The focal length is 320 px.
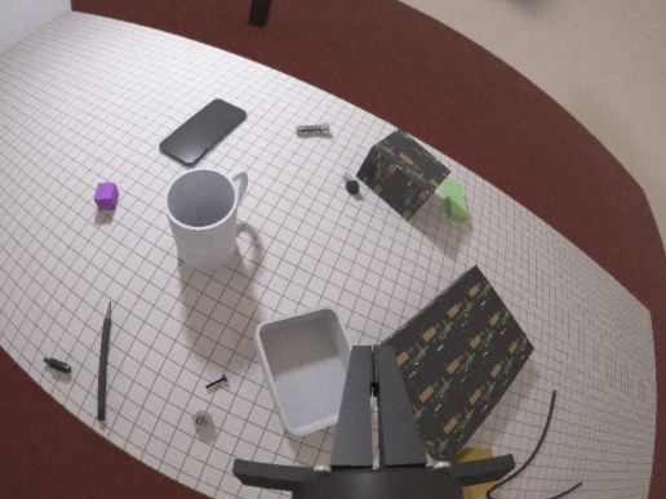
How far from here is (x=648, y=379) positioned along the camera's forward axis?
1.629ft

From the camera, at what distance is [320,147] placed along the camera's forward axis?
483 mm

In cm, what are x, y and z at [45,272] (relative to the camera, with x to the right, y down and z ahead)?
(-34.9, 2.8, 27.6)

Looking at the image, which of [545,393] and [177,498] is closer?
[545,393]

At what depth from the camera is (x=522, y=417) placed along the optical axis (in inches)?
14.43

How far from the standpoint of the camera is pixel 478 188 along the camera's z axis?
0.558m

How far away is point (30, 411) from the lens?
63.3cm

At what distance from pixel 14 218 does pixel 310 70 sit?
189.6cm

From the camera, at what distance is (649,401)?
465 mm

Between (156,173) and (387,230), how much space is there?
1.092ft

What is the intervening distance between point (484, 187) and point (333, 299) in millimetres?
396

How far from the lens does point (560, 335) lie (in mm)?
458

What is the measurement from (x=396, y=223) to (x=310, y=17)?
2645mm

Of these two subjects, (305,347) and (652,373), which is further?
(652,373)

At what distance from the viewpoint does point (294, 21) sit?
83.21 inches

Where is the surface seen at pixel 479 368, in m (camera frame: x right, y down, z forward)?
(0.182, 0.150, 0.351)

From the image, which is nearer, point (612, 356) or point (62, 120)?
point (62, 120)
